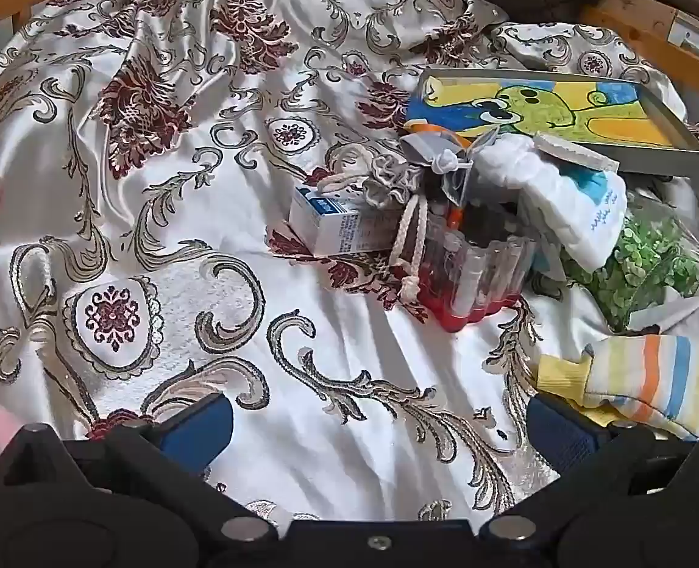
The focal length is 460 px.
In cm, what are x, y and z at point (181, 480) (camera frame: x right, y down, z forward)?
(-3.1, 3.5, 7.3)

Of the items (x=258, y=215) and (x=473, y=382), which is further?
(x=258, y=215)

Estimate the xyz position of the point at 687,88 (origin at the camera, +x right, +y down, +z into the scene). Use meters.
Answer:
(0.565, -0.337, 0.561)

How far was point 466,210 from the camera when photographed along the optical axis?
13.62 inches

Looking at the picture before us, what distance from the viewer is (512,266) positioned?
310mm

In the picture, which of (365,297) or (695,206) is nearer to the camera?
(365,297)

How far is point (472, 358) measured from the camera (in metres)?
0.287

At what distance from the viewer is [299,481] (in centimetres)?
20.8

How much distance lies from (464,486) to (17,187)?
0.352 meters

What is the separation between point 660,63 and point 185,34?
802mm

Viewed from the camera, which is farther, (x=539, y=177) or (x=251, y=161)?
(x=251, y=161)

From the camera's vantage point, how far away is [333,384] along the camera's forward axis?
0.251 m

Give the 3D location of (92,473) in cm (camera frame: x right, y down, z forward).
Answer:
(-5.6, 4.0, 8.1)

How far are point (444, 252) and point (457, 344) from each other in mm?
62

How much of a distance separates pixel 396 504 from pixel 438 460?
34mm

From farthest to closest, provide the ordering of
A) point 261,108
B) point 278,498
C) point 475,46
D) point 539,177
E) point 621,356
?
point 475,46
point 261,108
point 539,177
point 621,356
point 278,498

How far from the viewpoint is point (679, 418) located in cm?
21.6

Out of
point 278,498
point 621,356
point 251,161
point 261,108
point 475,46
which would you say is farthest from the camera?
point 475,46

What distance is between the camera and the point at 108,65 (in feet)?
1.333

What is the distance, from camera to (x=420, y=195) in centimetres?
31.7

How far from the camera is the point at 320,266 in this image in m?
0.323

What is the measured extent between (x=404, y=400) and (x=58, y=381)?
0.617 ft

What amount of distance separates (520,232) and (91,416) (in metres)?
0.305
